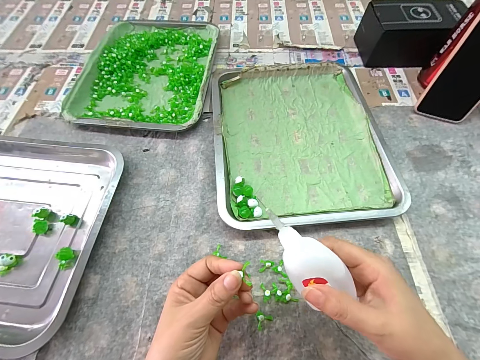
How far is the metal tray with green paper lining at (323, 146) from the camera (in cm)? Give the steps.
Endpoints: (216, 194), (410, 194)
True size ≈ 31.7 cm
Size in the image = 410 - 216 = 194 px
Focal length ≈ 230 px
Distance from the camera = focal length * true size / size in the image = 230 * 31.7 / 194 = 37.6 cm
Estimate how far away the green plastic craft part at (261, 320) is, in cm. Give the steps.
Endpoints: (257, 329), (272, 317)
True size ≈ 2.2 cm
Size in the image = sqrt((272 - 257)^2 + (329 - 317)^2) = 19 px
Distance from the camera = focal length * true size / size in the image = 230 * 2.2 / 19 = 26.6 cm
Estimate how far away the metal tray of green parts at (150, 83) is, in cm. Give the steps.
Endpoints: (62, 101), (203, 101)
True size ≈ 27.8 cm
Size in the image = 203 - 62 = 141 px
Distance from the camera = focal length * true size / size in the image = 230 * 27.8 / 141 = 45.3 cm
